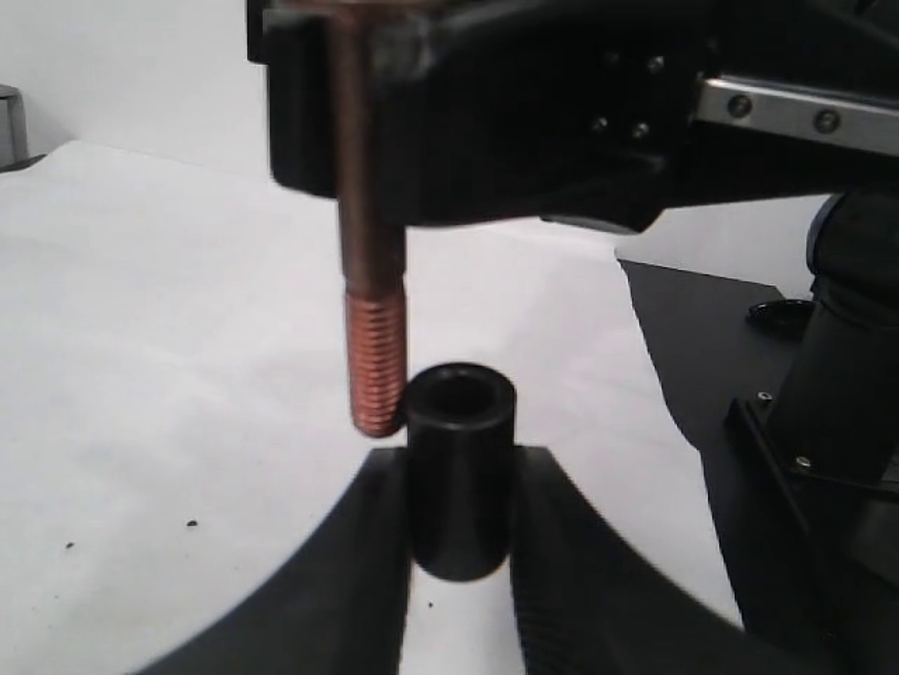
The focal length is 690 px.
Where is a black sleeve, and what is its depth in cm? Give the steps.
Position in the image: (460, 485)
Edges: (460, 363), (460, 581)
Apparent size = 581 - 363 = 218 px
True size: about 3.5 cm
Distance = focal length * true size / apparent size = 690 * 3.5 / 218 = 11.1 cm
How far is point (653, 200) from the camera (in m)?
0.125
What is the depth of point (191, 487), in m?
0.308
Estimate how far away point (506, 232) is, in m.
0.693
